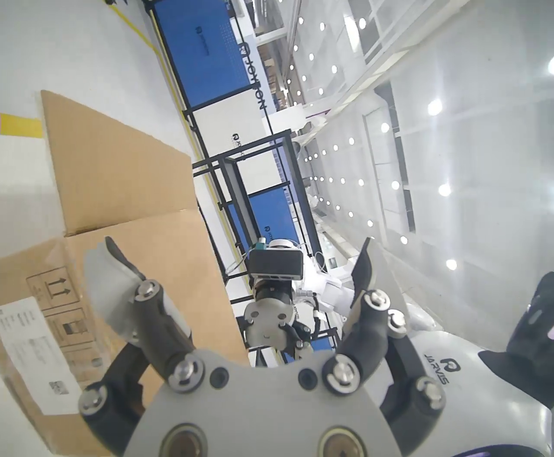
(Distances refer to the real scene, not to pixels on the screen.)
Input: Give an estimate of the distance between the spot at pixel (x=170, y=120) and the spot at pixel (x=226, y=19).
Output: 1.58 m.
Input: What distance is there between the spot at pixel (x=399, y=127) and the spot at pixel (x=130, y=165)?
Output: 5.72 m.
Input: Which of these is closer to the viewer: the spot at pixel (x=130, y=165) or the spot at pixel (x=463, y=311)?
Output: The spot at pixel (x=130, y=165).
Input: Okay, the spot at pixel (x=137, y=185) versus the spot at pixel (x=226, y=19): which one's closer to the camera?
Output: The spot at pixel (x=137, y=185).
